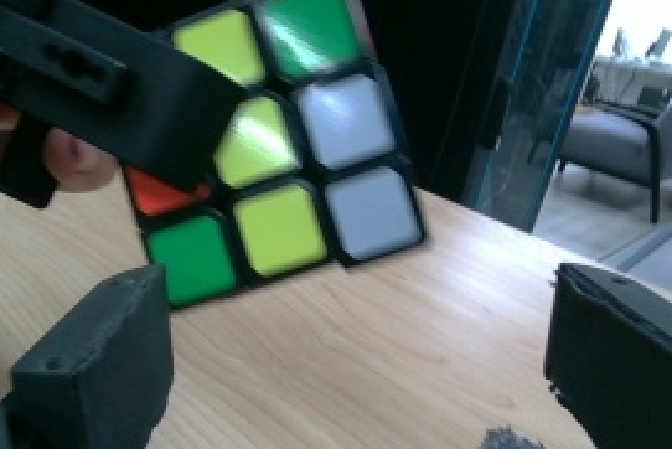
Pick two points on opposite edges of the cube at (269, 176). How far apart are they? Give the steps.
True size ≈ 4.6 cm
Endpoints: (225, 4), (294, 273)
Size in the image = sqrt((294 - 225)^2 + (273 - 4)^2) = 278 px
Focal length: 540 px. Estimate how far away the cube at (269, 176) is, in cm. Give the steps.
Distance from the camera = focal length * true size / size in the image = 540 * 4.6 / 278 = 8.9 cm
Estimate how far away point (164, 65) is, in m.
0.080
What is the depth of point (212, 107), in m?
0.083
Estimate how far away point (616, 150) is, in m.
2.807
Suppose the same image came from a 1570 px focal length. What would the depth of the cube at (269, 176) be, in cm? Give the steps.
Distance from the camera = focal length * true size / size in the image = 1570 * 4.6 / 278 = 26.0 cm
